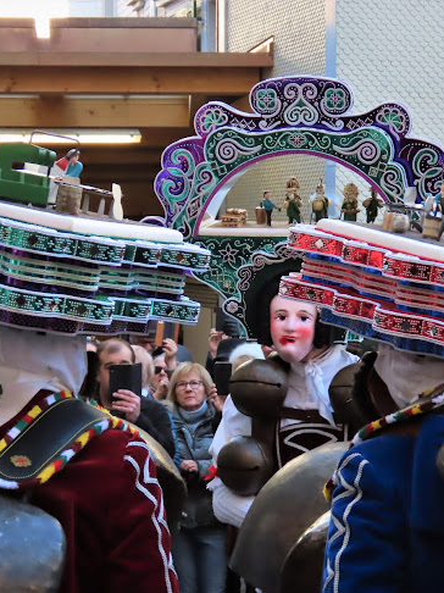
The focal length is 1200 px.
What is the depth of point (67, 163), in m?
2.977
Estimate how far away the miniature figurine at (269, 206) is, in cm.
607.2
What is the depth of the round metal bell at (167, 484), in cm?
289.3
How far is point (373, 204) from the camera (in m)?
5.195
